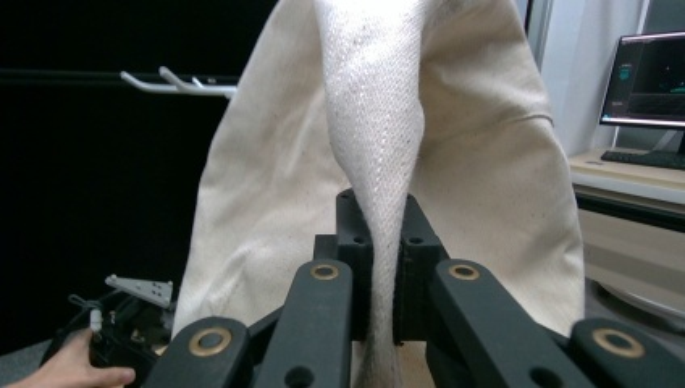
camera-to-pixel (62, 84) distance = 36.7 inches
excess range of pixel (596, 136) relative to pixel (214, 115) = 14.9 inches
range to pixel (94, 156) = 40.1 inches
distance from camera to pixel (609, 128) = 63.3 inches
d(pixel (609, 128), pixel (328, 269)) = 78.6 inches
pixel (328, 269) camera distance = 2.9 inches
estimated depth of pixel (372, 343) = 3.2 inches
